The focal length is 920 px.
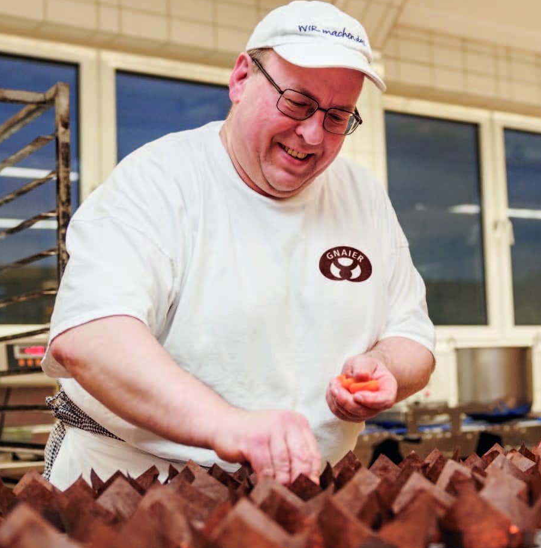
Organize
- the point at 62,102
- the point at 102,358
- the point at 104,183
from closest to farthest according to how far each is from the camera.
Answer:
the point at 102,358 < the point at 104,183 < the point at 62,102

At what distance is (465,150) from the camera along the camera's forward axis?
5908 mm

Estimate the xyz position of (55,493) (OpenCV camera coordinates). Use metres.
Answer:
(-0.26, 0.26, 1.11)

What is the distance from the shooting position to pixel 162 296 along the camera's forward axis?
59.9 inches

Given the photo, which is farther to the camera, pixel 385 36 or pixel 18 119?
pixel 385 36

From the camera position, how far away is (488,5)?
521cm

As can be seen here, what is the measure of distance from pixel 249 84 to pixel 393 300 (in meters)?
0.50

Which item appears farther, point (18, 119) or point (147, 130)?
point (147, 130)

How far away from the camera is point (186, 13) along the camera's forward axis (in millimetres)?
4633

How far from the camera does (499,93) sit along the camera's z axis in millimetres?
5718

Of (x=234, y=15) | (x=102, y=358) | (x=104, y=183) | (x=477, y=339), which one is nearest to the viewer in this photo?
(x=102, y=358)

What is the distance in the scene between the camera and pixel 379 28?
4878 mm

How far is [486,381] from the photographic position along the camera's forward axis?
4.61 metres

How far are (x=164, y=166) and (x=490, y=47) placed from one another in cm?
447

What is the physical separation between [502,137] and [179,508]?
17.6 ft

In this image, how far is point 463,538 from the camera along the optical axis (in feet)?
3.12

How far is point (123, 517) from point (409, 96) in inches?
192

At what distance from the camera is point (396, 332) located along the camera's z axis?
173cm

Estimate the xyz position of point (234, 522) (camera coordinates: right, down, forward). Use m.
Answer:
(-0.03, 0.22, 0.82)

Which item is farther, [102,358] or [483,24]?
[483,24]

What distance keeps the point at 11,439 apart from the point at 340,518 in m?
2.83

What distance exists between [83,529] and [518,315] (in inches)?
209

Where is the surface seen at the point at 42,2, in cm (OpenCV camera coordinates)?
(-105, -125, 421)
